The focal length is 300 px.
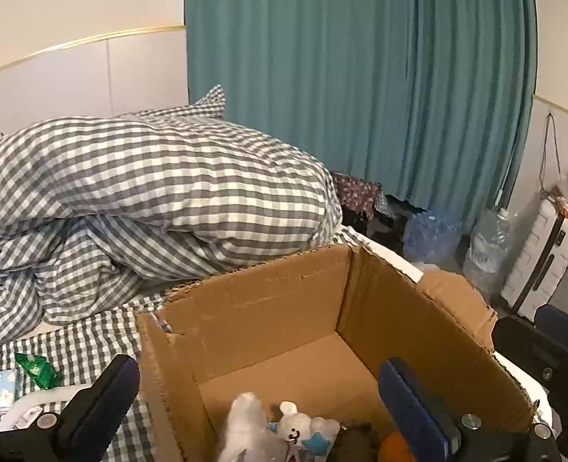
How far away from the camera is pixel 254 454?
15.4 cm

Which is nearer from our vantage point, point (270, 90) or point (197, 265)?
point (197, 265)

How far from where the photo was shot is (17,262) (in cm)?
31.3

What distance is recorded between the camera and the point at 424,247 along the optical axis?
63.39 inches

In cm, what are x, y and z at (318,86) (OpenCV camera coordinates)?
(21.6, -85.6, 161.0)

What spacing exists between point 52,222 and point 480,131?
2.204 metres

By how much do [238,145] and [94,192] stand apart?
201 mm

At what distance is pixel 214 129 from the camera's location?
43.8 centimetres

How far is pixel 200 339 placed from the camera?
11.65 inches

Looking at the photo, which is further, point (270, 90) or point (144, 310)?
point (270, 90)

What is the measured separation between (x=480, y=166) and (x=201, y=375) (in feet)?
6.804

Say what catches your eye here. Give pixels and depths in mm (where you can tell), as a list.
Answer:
- grey-white bag [247,446]: 158 mm
- open cardboard box [249,290]: 302 mm
- white plush toy [297,429]: 243 mm
- green packet [36,368]: 275 mm
- blue-white pack [3,389]
- bunched checked duvet [100,209]: 305 mm

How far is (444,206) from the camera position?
6.619ft

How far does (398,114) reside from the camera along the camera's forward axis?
1998mm

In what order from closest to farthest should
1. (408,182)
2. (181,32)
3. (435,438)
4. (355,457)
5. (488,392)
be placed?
(435,438)
(488,392)
(355,457)
(181,32)
(408,182)

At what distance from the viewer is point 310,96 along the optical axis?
1625 mm

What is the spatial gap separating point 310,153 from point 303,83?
1.478 ft

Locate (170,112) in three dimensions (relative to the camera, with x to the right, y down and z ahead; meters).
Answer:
(-0.318, -0.355, 0.783)
